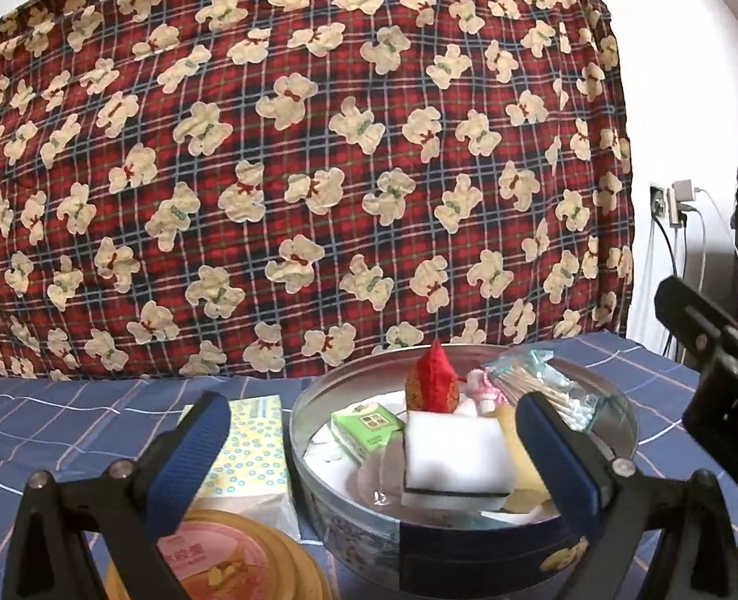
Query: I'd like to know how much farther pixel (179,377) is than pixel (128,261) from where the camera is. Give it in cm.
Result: 6.0 centimetres behind.
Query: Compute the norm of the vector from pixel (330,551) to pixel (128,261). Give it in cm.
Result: 40.2 centimetres or so.
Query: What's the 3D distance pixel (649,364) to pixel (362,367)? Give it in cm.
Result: They're about 42.5 centimetres apart.
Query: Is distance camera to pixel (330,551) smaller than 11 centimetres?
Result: nope
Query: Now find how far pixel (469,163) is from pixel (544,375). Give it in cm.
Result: The distance is about 32.1 centimetres.
